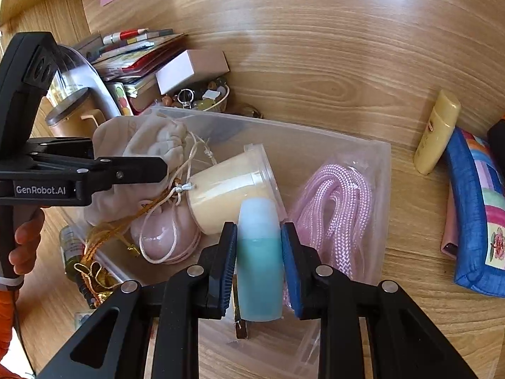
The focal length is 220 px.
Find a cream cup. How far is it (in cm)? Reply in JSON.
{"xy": [229, 189], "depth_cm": 15.3}
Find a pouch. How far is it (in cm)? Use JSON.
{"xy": [144, 150], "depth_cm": 15.6}
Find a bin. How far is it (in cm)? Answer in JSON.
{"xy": [331, 139], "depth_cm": 16.0}
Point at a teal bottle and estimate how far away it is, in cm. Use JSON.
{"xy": [260, 259], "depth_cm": 10.2}
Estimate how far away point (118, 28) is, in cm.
28.7
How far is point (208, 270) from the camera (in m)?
0.08
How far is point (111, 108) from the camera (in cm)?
25.7
